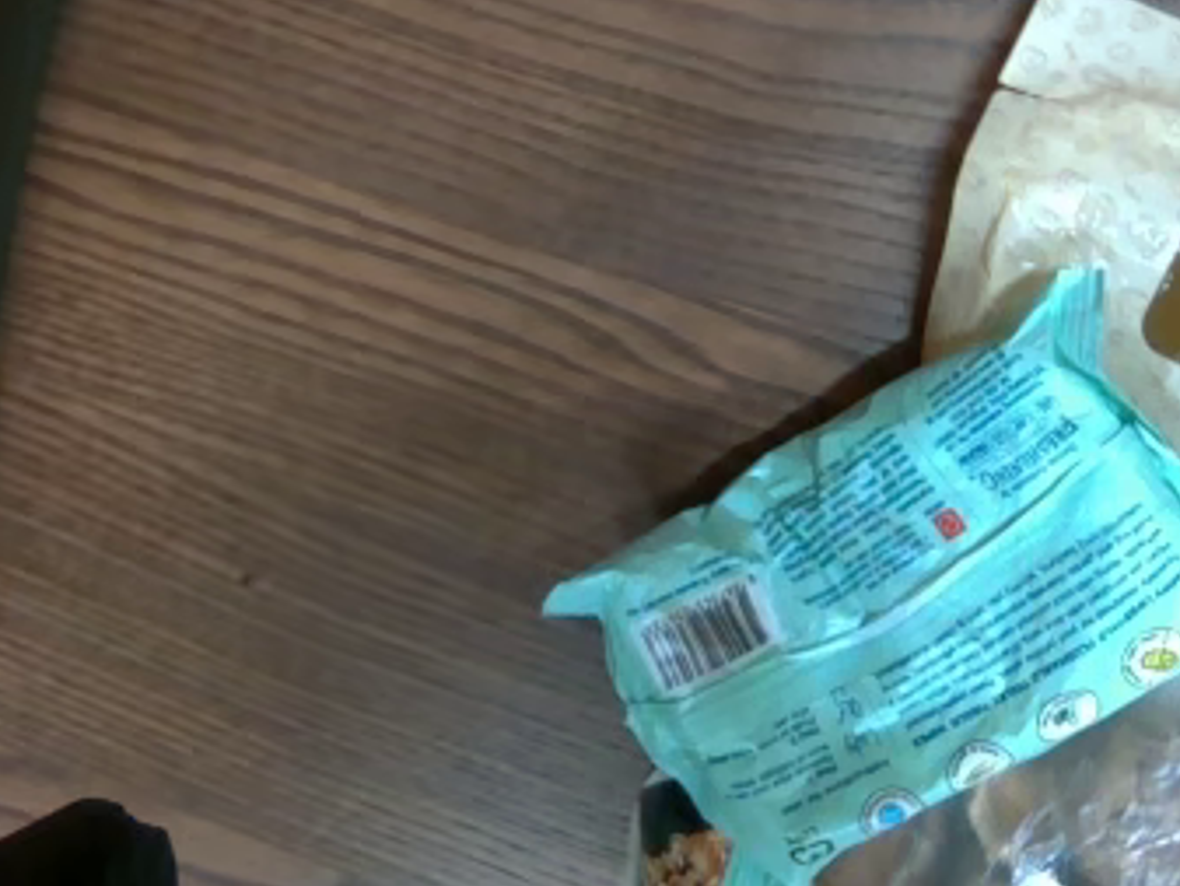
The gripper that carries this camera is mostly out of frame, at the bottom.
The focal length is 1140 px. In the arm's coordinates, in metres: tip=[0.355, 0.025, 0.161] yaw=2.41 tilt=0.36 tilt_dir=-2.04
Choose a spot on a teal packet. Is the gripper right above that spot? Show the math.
Teal packet: pixel (964, 569)
Where the gripper would land: (759, 564)
Offset right in the image ≈ 0.039 m
Offset up in the image ≈ 0.001 m
Image right, in the arm's axes = (cos(yaw), sin(yaw)) = (cos(2.41), sin(2.41)) = (-0.744, 0.668)
Image up, in the arm's axes = (-sin(yaw), cos(yaw)) = (-0.668, -0.744)
Move = offset right × image right + offset up × image up = 0.039 × (-0.744, 0.668) + 0.001 × (-0.668, -0.744) = (-0.030, 0.025) m
New position = tip + move = (0.355, 0.025) + (-0.030, 0.025) = (0.325, 0.050) m
Distance to move = √((-0.030)² + 0.025²) = 0.039 m
Lined up (within 0.02 m)? 0.039 ≥ 0.02, so no
